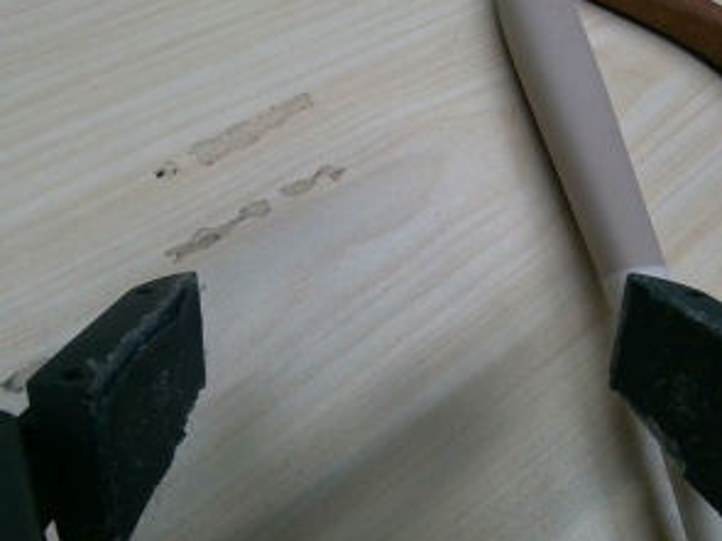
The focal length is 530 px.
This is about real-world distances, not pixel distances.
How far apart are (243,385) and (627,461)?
90 millimetres

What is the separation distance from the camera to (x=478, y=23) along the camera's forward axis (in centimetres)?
17.9

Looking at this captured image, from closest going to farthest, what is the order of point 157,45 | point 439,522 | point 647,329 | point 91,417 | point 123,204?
point 91,417
point 647,329
point 439,522
point 123,204
point 157,45

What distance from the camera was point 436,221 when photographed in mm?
144

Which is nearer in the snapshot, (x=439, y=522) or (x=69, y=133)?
(x=439, y=522)

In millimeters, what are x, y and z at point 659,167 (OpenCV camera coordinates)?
(90, -31, 159)

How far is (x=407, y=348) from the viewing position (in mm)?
129

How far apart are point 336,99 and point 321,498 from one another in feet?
0.362

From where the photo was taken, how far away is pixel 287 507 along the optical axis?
11.2cm

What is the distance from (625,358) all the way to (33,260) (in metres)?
0.133

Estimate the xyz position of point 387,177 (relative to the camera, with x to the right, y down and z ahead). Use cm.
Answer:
(0.8, -2.6, 14.9)

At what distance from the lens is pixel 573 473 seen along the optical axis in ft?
0.393

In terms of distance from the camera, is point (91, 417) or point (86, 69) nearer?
point (91, 417)

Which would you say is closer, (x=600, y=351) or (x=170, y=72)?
(x=600, y=351)

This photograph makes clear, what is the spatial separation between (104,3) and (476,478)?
177 mm

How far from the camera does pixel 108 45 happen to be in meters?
0.161

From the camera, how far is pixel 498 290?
0.450 feet

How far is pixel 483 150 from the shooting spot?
156mm

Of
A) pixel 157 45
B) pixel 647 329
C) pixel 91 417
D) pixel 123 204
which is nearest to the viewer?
pixel 91 417

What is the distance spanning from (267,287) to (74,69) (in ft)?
0.301

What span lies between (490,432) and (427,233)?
0.053m

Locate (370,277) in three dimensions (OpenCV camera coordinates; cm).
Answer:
(0.3, 0.2, 13.6)

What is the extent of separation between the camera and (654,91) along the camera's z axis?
0.564ft
